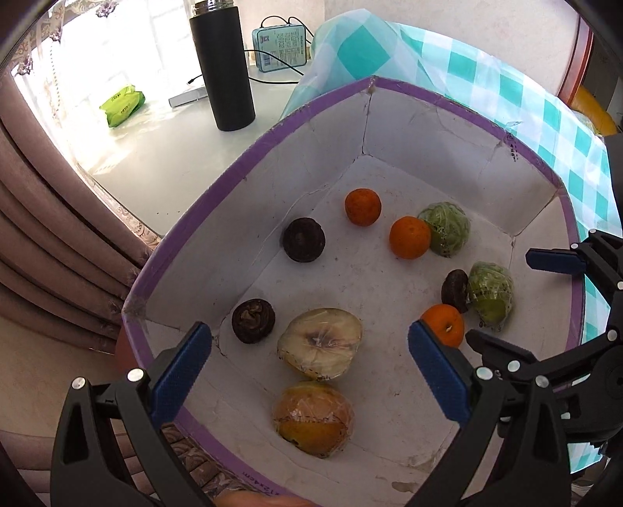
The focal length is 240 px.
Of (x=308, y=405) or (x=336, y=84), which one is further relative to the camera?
(x=336, y=84)

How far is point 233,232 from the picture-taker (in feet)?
0.55

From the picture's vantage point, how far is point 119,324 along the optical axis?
50.7 cm

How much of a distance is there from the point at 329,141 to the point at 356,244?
10.7 cm

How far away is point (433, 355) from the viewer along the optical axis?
0.264 ft

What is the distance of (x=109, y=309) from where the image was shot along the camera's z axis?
470 mm

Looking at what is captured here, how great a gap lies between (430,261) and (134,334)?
0.26 metres

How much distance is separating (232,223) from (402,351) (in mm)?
178

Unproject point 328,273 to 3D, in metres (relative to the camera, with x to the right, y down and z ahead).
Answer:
(0.016, 0.016, 0.230)

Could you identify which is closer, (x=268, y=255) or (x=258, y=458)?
(x=258, y=458)

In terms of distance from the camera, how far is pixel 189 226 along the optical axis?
0.416ft

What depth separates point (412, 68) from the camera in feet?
0.76

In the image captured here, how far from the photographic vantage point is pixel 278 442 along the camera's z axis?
114mm

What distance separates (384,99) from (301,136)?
12.1 cm

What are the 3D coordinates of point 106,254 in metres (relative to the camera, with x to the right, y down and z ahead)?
(-0.507, -0.006, 0.433)

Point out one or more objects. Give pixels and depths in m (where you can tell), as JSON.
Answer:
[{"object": "white box", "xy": [311, 164], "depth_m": 0.215}, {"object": "pale wrapped half fruit", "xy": [319, 343], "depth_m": 0.172}, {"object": "cable", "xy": [279, 60]}, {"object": "black flask", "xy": [224, 66], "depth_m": 0.229}, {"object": "wrapped yellow-orange fruit", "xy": [313, 422], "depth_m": 0.124}, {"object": "green packet", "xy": [121, 105]}]

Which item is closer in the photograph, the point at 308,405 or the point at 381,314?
the point at 308,405

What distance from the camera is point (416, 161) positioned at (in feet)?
0.86
